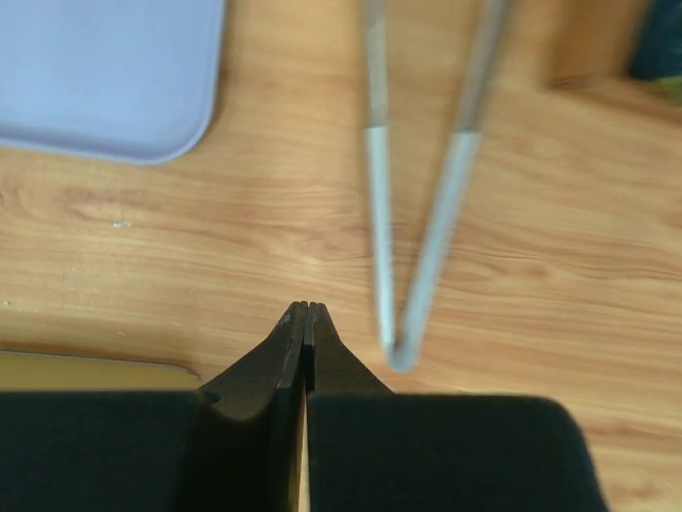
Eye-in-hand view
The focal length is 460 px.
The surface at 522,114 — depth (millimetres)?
That's 271 millimetres.
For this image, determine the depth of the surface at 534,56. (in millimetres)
Maybe 262 millimetres.
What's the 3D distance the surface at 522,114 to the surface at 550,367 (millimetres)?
About 177 millimetres, straight-line.
